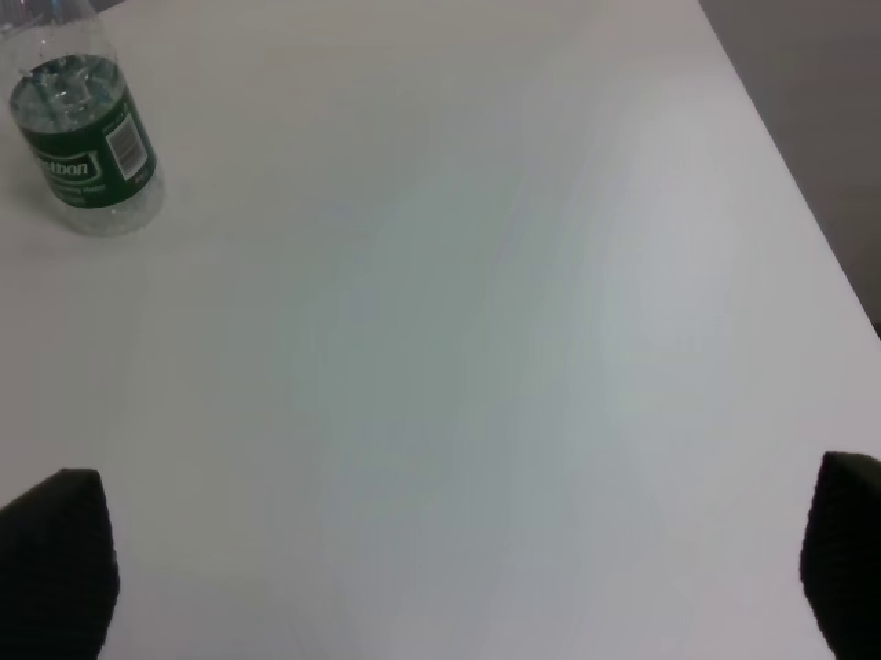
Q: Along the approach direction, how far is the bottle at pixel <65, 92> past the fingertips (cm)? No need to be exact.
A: 31 centimeters
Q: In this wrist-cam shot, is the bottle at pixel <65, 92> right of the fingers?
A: no
